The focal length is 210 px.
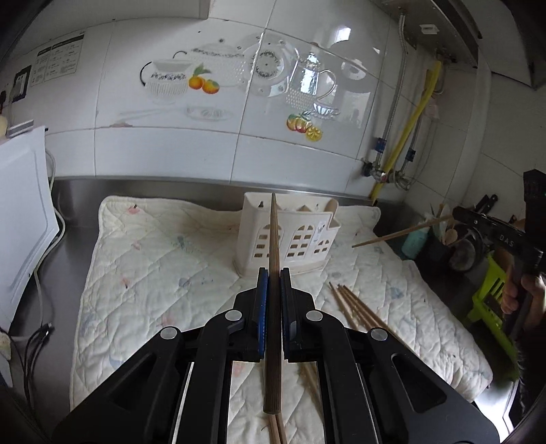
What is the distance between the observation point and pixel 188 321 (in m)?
0.263

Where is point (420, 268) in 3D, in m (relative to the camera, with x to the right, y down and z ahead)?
(0.472, 0.155, 0.555)

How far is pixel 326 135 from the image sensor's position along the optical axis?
486 mm

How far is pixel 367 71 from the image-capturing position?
0.416m

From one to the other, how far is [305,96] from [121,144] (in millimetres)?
418

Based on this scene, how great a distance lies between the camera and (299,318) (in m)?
0.072

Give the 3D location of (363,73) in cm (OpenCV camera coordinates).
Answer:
(23.3, -38.8, 41.6)

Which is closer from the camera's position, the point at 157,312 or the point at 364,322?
the point at 157,312

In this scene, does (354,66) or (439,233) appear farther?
(439,233)

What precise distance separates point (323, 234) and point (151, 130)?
40.6cm

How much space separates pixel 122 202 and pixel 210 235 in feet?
0.709

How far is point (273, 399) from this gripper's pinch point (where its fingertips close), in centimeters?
7.8

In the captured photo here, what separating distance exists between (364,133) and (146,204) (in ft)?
1.899

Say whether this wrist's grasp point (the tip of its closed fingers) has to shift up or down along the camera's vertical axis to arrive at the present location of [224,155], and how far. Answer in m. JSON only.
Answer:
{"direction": "up", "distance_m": 0.177}

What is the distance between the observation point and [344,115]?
0.471m

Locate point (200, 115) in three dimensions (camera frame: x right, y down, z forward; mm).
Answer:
(-153, -215, 370)

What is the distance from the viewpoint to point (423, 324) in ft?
1.089

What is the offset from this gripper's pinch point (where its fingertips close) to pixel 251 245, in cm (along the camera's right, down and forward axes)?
(-3.9, 0.6, 21.3)

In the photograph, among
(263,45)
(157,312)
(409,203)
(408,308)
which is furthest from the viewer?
(409,203)

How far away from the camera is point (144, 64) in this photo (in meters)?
0.266

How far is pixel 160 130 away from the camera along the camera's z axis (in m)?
0.357

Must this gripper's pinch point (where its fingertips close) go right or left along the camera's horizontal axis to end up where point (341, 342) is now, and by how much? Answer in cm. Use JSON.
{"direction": "right", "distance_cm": 2.1}

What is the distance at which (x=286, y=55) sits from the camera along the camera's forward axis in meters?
0.351

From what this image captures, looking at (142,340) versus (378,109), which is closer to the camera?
(142,340)

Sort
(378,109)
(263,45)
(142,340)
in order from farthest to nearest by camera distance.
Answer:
(378,109), (263,45), (142,340)

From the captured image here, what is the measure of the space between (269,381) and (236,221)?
0.421 meters

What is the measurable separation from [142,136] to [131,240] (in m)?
0.218
